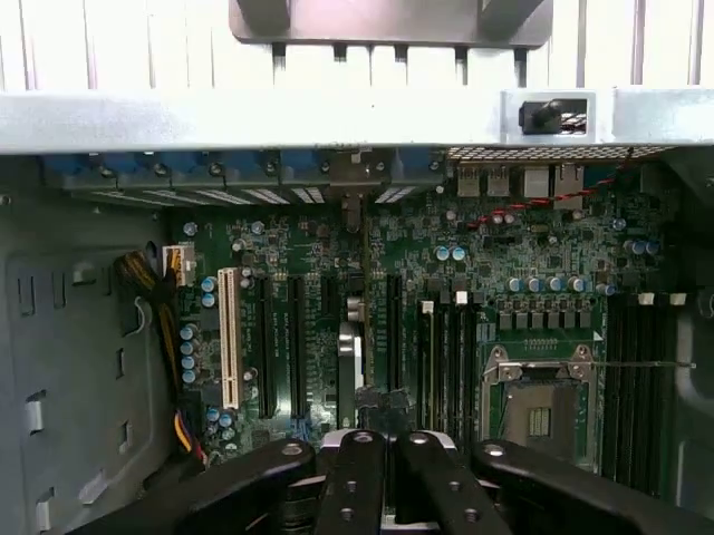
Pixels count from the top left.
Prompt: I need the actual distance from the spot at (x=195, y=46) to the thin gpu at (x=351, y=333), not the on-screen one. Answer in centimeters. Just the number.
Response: 21.3

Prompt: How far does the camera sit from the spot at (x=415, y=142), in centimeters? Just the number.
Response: 12.4

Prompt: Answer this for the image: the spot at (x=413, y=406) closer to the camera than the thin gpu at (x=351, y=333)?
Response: No.

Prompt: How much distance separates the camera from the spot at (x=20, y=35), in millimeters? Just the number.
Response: 269

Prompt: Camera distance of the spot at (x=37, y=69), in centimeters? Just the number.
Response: 27.2

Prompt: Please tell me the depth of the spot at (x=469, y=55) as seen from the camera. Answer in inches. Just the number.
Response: 11.3

